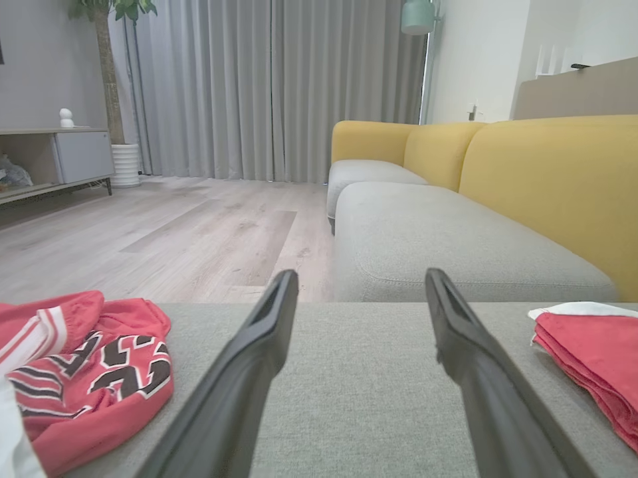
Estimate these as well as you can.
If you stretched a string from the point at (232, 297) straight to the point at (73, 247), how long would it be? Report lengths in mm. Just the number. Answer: 955
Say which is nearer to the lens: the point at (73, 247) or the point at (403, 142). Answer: point at (73, 247)
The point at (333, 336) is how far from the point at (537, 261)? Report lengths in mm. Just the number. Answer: 523
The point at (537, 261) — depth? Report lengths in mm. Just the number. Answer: 619
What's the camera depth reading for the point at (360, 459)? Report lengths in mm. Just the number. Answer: 200
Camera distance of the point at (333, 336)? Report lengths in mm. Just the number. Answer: 338
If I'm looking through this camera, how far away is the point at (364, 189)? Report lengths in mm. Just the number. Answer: 1344
